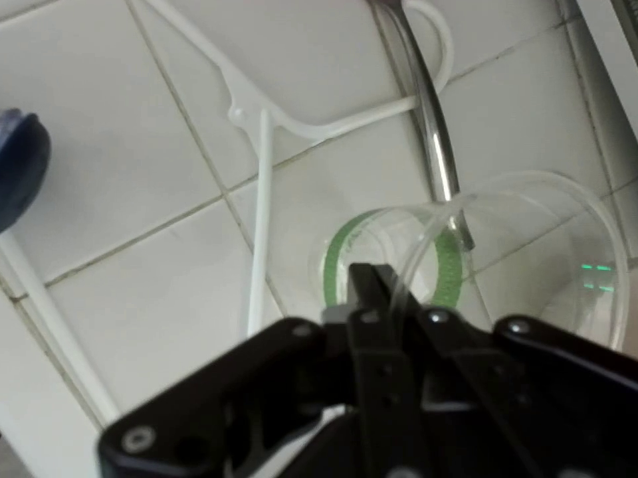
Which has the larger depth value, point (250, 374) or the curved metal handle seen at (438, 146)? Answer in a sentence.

The curved metal handle seen at (438, 146) is deeper.

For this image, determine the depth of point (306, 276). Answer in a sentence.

It's roughly 0.270 meters from the lens.

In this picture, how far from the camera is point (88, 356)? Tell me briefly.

0.236 meters, roughly.

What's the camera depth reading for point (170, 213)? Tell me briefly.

Roughly 0.239 meters.

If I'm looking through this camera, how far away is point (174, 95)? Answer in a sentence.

It's 0.231 meters away.

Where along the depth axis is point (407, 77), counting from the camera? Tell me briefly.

Estimated at 0.270 meters.

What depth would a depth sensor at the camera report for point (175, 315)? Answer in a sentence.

It's 0.248 meters away.

